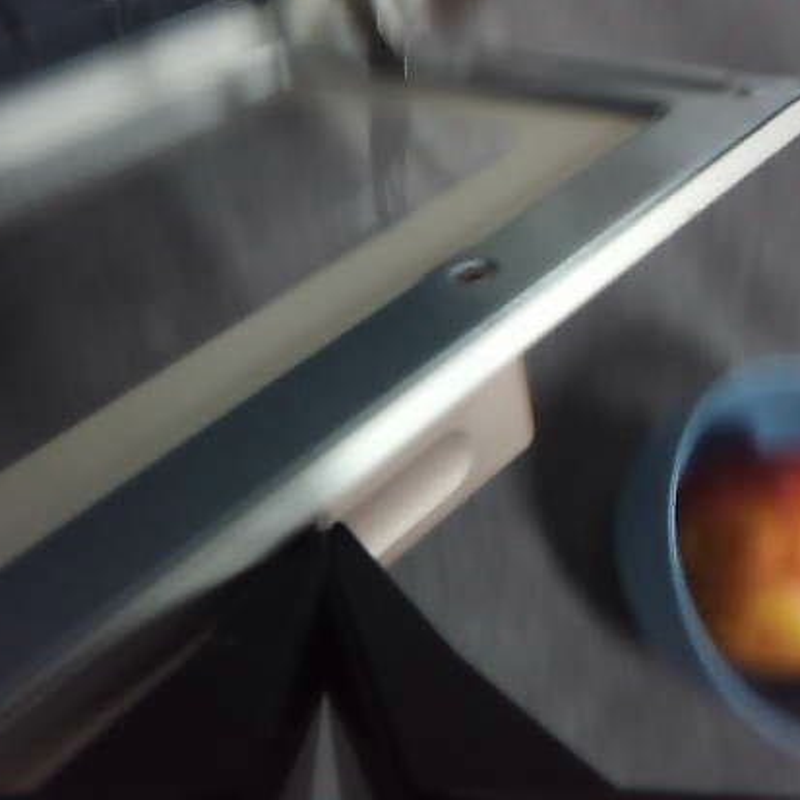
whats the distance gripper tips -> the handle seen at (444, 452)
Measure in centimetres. 4.2
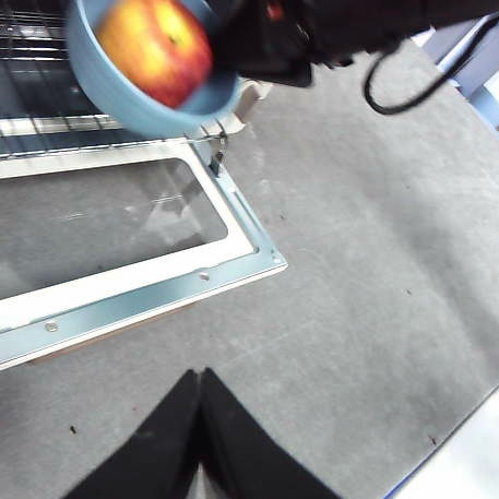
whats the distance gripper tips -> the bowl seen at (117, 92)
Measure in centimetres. 23.6
